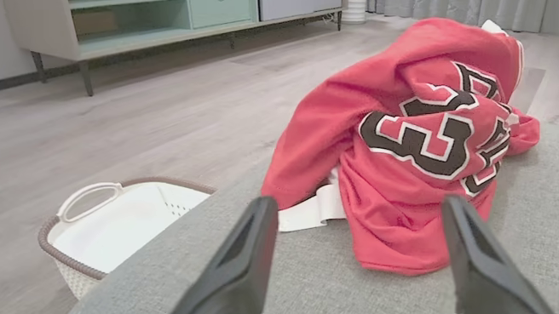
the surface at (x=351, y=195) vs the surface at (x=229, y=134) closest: surface at (x=351, y=195)
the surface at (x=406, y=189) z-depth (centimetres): 25.0
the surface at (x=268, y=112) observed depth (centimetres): 155.8
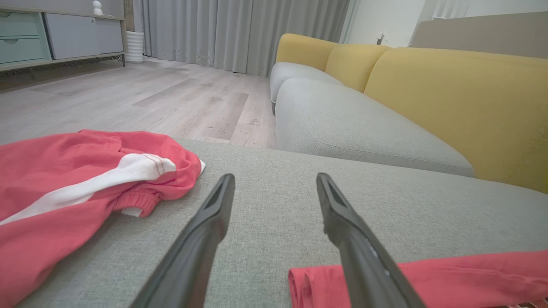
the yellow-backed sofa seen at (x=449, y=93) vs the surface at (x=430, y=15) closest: yellow-backed sofa seen at (x=449, y=93)
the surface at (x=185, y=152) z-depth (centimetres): 25.1
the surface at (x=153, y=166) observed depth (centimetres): 18.9
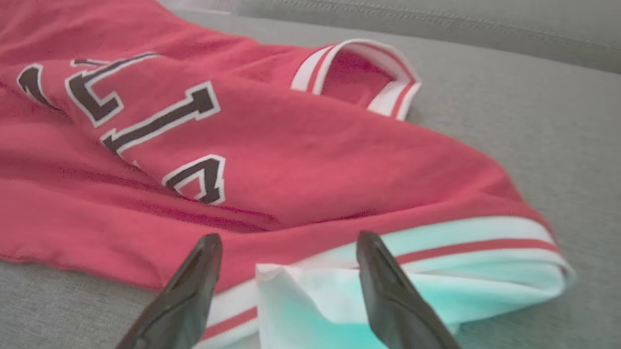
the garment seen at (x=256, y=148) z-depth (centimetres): 14.3
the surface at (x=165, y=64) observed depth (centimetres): 14.7
